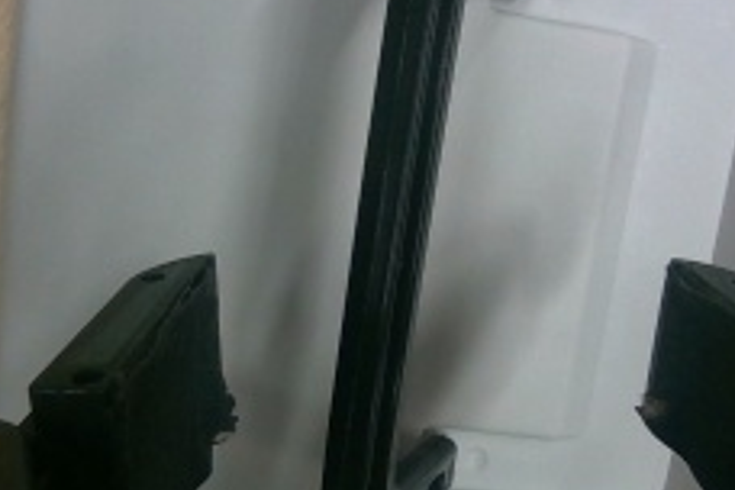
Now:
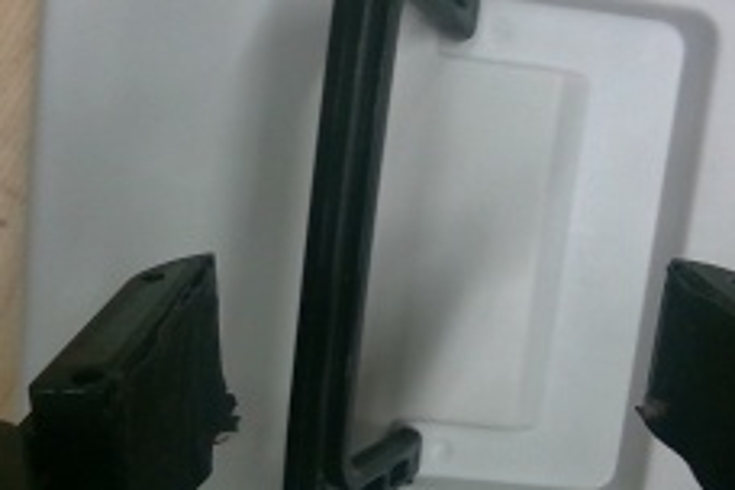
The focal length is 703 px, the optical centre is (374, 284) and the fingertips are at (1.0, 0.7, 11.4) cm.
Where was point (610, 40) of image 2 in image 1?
[682, 2]
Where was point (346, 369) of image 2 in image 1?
[396, 378]
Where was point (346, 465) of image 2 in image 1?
[389, 488]
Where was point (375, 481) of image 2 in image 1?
out of view
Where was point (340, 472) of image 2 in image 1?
out of view
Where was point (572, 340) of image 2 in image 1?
[625, 341]
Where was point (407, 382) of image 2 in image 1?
[444, 385]
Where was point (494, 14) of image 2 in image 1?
out of view
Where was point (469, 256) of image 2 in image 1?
[519, 244]
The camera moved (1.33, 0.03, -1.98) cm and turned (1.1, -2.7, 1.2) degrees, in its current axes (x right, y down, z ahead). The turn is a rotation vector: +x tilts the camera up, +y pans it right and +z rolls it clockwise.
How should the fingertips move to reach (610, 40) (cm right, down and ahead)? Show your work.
In image 1: (682, 2)
Lens distortion: small
With the camera's turn undone = (682, 2) rotated by (-1.1, 2.7, -1.2) degrees = (714, 5)
Disparity in x = 714 - 610 = 104 px
Pixels from centre = 714 - 374 = 340 px
Depth = (focal length * move right - pixels from centre * move ahead) / disparity = (703 * 1.33 - 340 * (-1.98)) / 104 = (934.99 - (-673.2)) / 104 = 1608.19 / 104 = 15.5 cm
Right of the camera = (x - centre x) * depth / focal length = (610 - 374) * 15.5 / 703 = 5.2 cm
Down from the camera = (y - centre y) * depth / focal length = (40 - 284) * 15.5 / 703 = -5.4 cm
From the fingertips = (right, down, depth) - fingertips = (5.2, -5.4, 15.5) - (1.0, 0.7, 11.4) = (4.2, -6.1, 4.1) cm
Between the fingers? no
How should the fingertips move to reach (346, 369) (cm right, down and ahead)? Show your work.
In image 1: (396, 378)
Lens distortion: small
With the camera's turn undone = (396, 378) rotated by (-1.1, 2.7, -1.2) degrees = (431, 391)
Disparity in x = 431 - 346 = 85 px
Pixels from centre = 431 - 374 = 57 px
Depth = (focal length * move right - pixels from centre * move ahead) / disparity = (703 * 1.33 - 57 * (-1.98)) / 85 = (934.99 - (-112.86)) / 85 = 1047.85 / 85 = 12.3 cm
Right of the camera = (x - centre x) * depth / focal length = (346 - 374) * 12.3 / 703 = -0.5 cm
Down from the camera = (y - centre y) * depth / focal length = (369 - 284) * 12.3 / 703 = 1.5 cm
From the fingertips = (right, down, depth) - fingertips = (-0.5, 1.5, 12.3) - (1.0, 0.7, 11.4) = (-1.5, 0.8, 0.9) cm
Between the fingers? maybe
